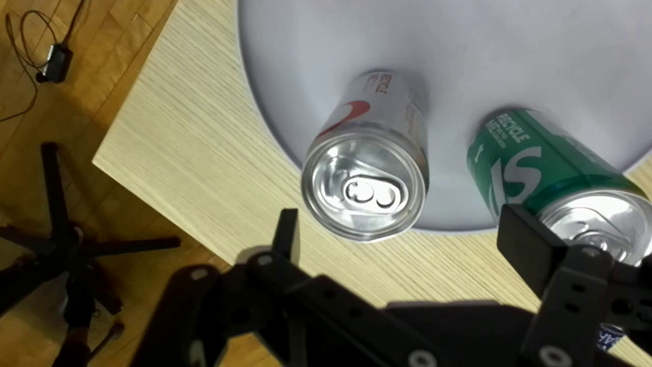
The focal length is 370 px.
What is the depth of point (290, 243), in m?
0.126
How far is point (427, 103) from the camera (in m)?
0.239
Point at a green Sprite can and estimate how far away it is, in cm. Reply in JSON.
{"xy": [535, 168], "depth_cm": 17.1}
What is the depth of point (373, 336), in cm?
7.5
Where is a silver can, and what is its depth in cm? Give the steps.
Location: (365, 167)
Endpoints: (305, 160), (425, 153)
Apparent size = sqrt((425 - 305)^2 + (160 - 153)^2) = 120 px
Actual size ≈ 5.1 cm
Depth = focal length * actual size / apparent size = 370 * 5.1 / 120 = 15.7 cm
